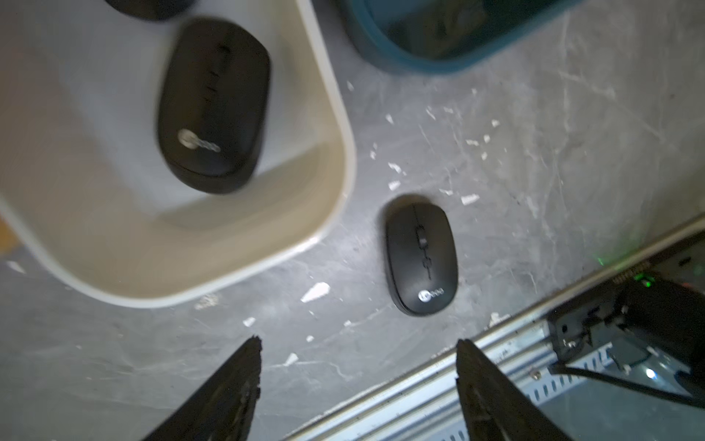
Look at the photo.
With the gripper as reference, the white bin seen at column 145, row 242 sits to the left.
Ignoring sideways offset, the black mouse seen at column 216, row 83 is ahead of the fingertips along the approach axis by 9.7 cm.
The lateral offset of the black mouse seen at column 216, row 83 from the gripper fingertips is 8.0 cm left.
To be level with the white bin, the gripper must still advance 9.4 cm.
